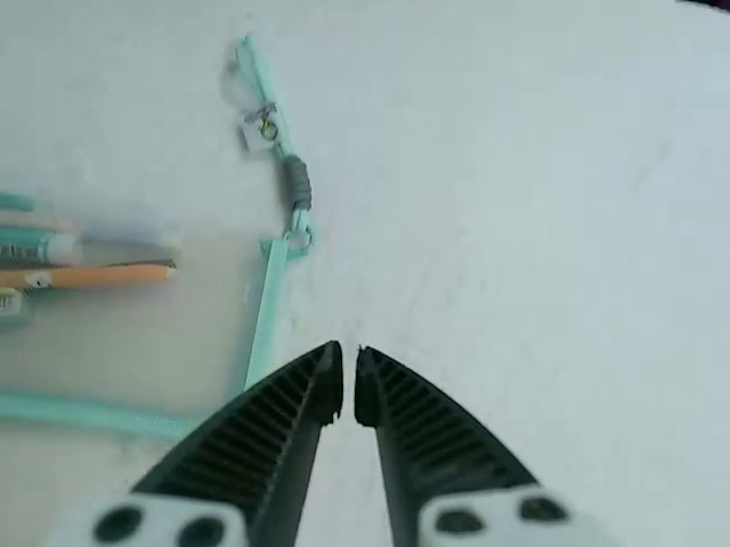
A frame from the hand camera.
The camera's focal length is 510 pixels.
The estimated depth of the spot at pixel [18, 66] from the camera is 14 inches.
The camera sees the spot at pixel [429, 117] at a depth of 15 inches.
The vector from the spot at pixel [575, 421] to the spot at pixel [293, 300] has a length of 8 inches.
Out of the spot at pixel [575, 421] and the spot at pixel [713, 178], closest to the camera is the spot at pixel [575, 421].
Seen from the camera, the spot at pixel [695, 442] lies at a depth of 14 inches.
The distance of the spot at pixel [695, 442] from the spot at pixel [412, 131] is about 11 inches.
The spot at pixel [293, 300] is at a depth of 13 inches.
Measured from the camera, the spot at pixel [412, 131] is 15 inches away.
